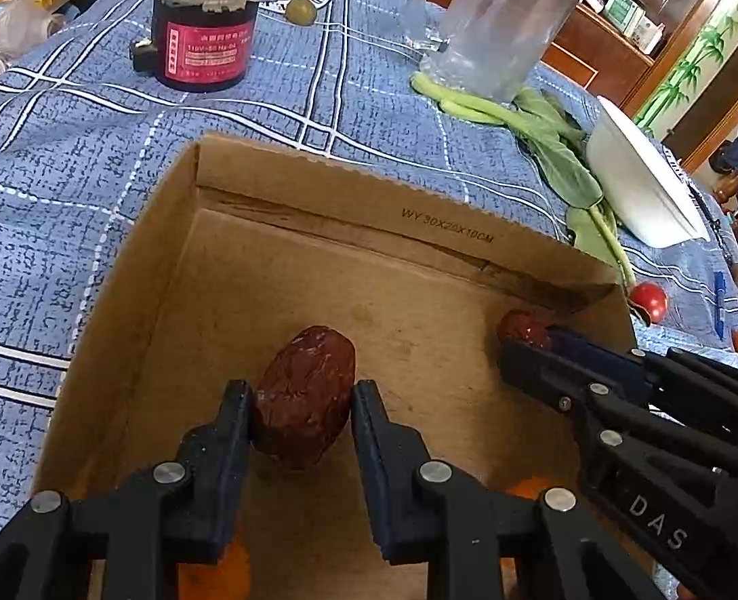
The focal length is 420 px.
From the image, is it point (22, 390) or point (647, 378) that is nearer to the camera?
point (22, 390)

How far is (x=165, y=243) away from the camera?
0.408ft

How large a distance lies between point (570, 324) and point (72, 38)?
33.1 centimetres

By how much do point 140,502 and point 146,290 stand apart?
0.239 feet

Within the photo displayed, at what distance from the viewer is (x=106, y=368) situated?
96 millimetres

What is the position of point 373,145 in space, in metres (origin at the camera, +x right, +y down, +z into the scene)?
(0.004, -0.083, 0.215)

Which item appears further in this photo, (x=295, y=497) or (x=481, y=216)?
(x=481, y=216)

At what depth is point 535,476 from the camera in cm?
15.4

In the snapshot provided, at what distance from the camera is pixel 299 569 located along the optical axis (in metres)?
0.107

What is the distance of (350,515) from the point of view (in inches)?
4.77

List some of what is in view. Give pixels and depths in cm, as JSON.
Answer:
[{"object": "cardboard box", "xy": [372, 227], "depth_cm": 16.4}]

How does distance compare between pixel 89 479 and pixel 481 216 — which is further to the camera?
pixel 481 216

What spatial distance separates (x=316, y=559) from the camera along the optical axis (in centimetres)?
11.0

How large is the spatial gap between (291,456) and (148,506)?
0.049 metres

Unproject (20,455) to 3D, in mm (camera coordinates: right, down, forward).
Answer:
(-106, 51, 90)

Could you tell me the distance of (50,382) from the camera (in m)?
0.105

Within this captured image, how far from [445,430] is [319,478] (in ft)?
0.168

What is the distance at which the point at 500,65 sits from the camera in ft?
0.837
